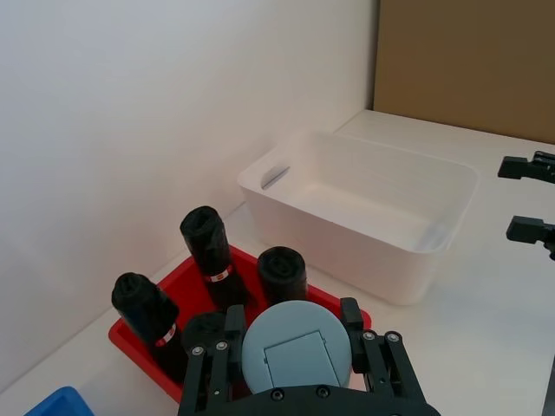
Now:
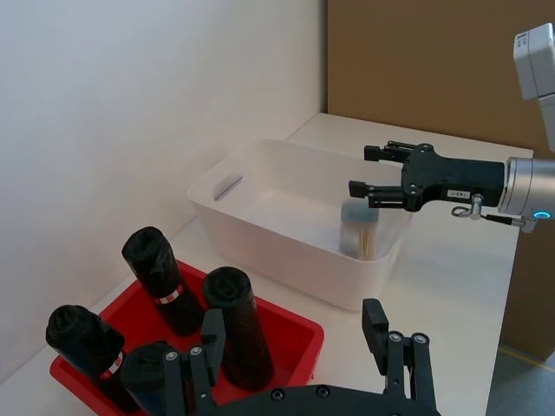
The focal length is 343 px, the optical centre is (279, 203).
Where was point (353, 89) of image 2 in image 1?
[402, 85]
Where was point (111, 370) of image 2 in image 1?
[165, 339]
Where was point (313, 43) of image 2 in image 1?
[364, 38]
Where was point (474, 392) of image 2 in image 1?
[530, 397]
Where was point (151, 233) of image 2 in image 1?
[207, 212]
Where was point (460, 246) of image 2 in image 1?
[515, 248]
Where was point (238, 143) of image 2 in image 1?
[285, 135]
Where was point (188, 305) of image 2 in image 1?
[235, 286]
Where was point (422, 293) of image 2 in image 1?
[473, 292]
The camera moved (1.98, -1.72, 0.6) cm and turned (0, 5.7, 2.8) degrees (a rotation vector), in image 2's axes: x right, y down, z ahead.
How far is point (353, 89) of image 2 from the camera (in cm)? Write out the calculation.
In image 1: (402, 85)
Lens distortion: small
Without the rotation = (402, 85) rotated by (0, -5.7, -2.8) degrees = (359, 84)
Shift in x = 359 - 353 = 6 px, too small to triangulate
Depth ≈ 85.0 cm
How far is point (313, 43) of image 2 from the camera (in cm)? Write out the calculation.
In image 1: (364, 38)
Lens distortion: small
Without the rotation = (364, 38) rotated by (0, -5.7, -2.8) degrees = (321, 38)
Shift in x = 321 - 313 = 8 px, too small to triangulate
Depth ≈ 82.2 cm
